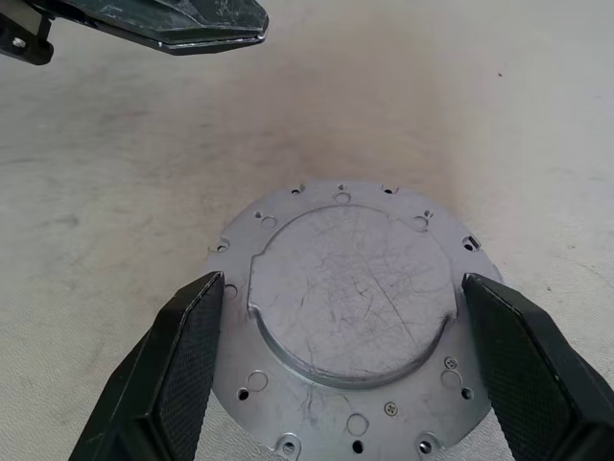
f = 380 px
Of the round silver-grey lid @ 354,322 and the surface at 93,206, the one in front from the camera's view is the round silver-grey lid @ 354,322.
The depth at the surface at 397,206 is 120 mm.
The straight-line distance between the surface at 555,272 and the round silver-grey lid @ 354,322 is 102 mm.
